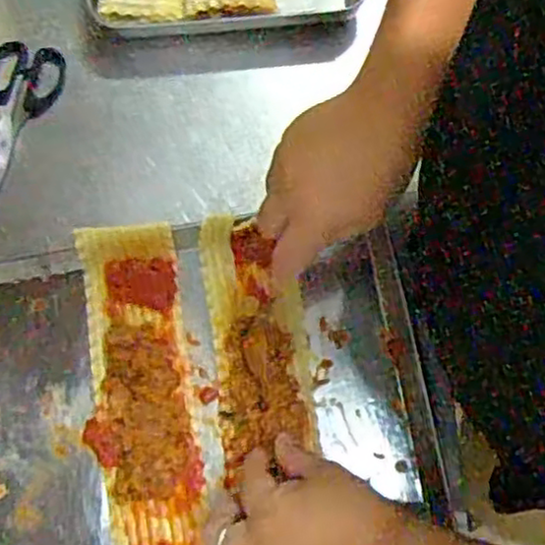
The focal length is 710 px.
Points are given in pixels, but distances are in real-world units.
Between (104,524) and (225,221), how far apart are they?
0.821 feet

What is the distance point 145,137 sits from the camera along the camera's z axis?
63.9cm

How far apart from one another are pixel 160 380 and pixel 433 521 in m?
0.234

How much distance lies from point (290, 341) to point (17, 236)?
0.802 ft

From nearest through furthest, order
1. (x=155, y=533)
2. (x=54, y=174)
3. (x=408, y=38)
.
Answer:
(x=408, y=38) → (x=155, y=533) → (x=54, y=174)

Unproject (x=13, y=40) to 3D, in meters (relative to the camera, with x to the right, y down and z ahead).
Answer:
(-0.227, -0.203, 0.622)

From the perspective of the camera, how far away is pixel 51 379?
0.579 metres

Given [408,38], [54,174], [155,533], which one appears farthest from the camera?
[54,174]

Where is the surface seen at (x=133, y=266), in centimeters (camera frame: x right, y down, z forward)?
(-11.4, -0.6, 58.7)

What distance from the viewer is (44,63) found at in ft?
2.076

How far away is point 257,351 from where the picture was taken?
0.585 m

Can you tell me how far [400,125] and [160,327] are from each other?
0.255m

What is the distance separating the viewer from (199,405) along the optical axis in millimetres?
573

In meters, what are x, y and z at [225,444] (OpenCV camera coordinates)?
(-0.036, 0.135, 0.570)

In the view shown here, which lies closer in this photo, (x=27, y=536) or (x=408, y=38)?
(x=408, y=38)

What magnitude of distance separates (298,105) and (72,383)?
0.302 m

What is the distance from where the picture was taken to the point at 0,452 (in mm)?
566

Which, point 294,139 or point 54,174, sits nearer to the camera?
point 294,139

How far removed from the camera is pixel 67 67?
2.094 feet

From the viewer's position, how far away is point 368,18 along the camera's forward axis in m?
0.619

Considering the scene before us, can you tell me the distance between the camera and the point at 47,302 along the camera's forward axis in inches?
23.29

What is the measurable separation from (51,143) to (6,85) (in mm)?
64

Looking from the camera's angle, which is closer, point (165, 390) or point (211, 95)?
point (165, 390)
